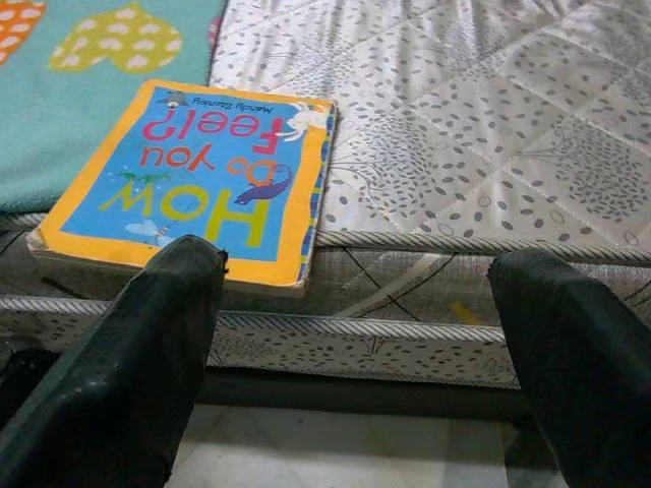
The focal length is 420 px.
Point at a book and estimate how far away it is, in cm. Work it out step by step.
Location: (220, 165)
Edge pixels: (87, 163), (321, 200)
Apparent size = sqrt((321 - 87)^2 + (200 - 163)^2) = 237 px
Physical size: about 16.4 cm
Distance from the camera = focal length * physical size / apparent size = 420 * 16.4 / 237 = 29.1 cm
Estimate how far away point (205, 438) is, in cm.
57.9
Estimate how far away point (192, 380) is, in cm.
7.9
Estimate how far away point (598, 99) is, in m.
0.357
